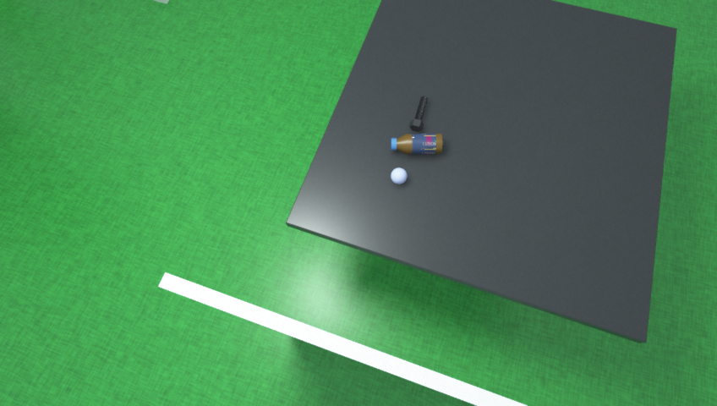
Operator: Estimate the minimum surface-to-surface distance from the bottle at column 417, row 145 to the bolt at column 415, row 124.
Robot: 2.2 cm
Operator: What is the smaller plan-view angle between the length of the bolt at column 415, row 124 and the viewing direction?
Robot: 21 deg
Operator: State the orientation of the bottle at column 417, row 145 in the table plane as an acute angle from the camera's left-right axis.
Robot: 0 deg
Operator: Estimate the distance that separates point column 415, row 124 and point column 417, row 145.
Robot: 6.9 cm
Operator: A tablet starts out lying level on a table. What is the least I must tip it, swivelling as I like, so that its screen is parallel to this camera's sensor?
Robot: 21 deg
